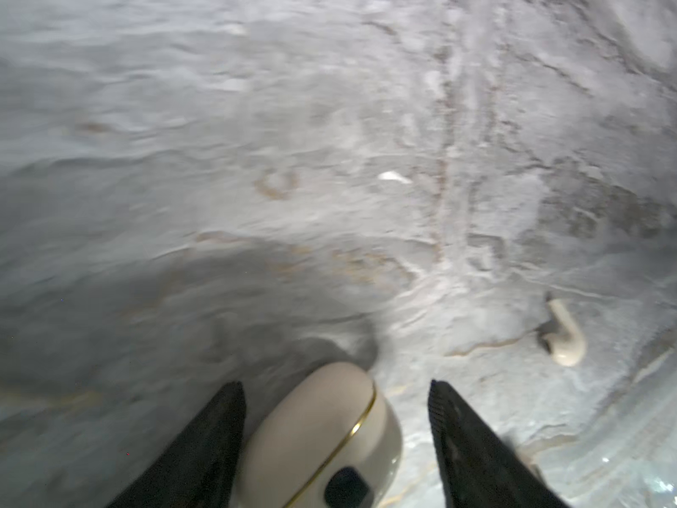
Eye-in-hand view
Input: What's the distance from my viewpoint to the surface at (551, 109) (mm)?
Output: 157 mm
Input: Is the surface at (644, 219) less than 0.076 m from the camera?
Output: Nope
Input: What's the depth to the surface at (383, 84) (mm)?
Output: 119 mm
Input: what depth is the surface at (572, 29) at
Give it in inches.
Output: 6.4 in
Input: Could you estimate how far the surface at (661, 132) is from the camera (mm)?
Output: 196 mm
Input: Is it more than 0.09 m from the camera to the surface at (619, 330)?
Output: Yep
